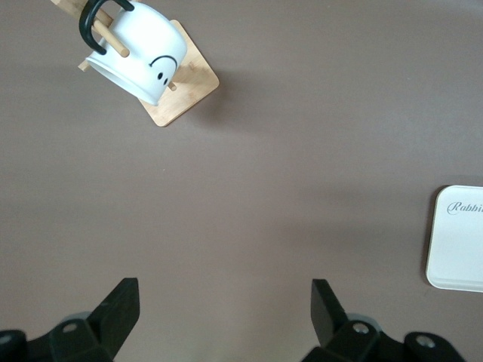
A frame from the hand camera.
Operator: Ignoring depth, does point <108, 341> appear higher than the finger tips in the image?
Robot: No.
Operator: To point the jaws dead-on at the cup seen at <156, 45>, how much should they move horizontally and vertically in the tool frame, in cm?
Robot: It's 8.9 cm left and 20.4 cm up.
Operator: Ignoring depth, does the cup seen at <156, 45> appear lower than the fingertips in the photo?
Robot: No.
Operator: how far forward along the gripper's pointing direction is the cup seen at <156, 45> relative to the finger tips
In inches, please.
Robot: Around 7.2 in to go.
